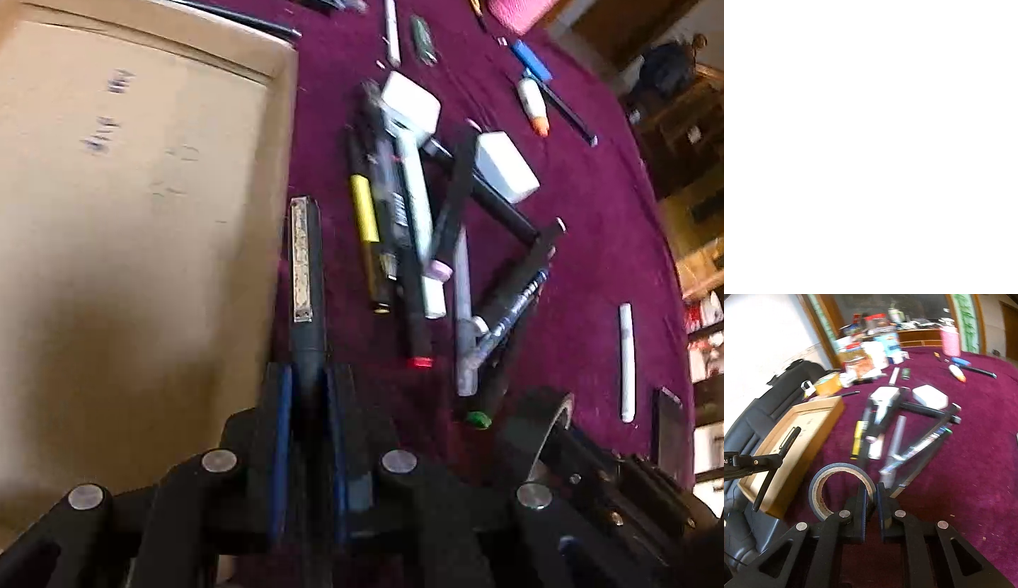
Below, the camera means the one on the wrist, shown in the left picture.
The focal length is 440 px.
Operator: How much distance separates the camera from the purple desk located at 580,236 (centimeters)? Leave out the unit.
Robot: 42.0
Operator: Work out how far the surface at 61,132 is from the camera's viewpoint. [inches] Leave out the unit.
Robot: 7.2
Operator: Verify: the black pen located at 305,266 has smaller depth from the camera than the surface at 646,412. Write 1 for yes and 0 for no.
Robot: 1
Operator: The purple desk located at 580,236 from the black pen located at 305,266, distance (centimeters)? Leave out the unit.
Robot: 38.4
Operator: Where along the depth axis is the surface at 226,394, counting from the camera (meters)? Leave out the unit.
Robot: 0.176
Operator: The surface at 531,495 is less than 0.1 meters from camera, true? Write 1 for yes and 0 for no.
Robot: 1
